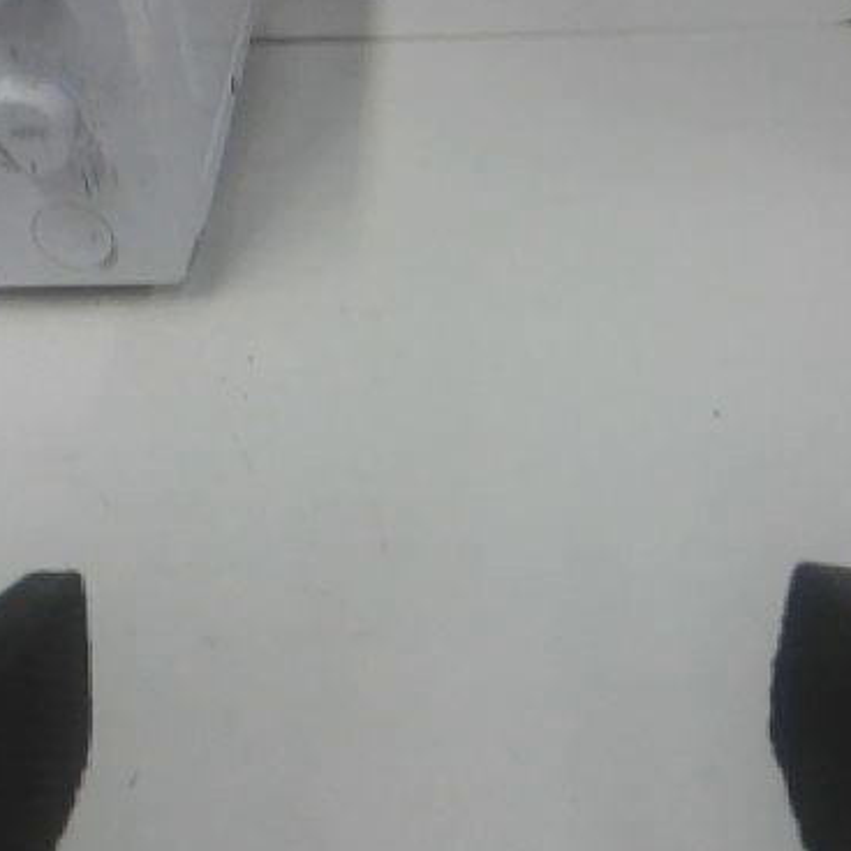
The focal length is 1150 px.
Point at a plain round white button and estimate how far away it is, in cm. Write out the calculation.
Pixel: (70, 232)
Edge pixels: (44, 207), (101, 264)
Apparent span = √((101 - 44)² + (264 - 207)²) = 81 px
Actual span ≈ 3.6 cm
Distance from the camera = focal length · actual span / apparent span = 1150 · 3.6 / 81 = 51.1 cm
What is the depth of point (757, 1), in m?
0.750
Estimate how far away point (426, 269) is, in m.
0.573
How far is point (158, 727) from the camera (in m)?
0.405
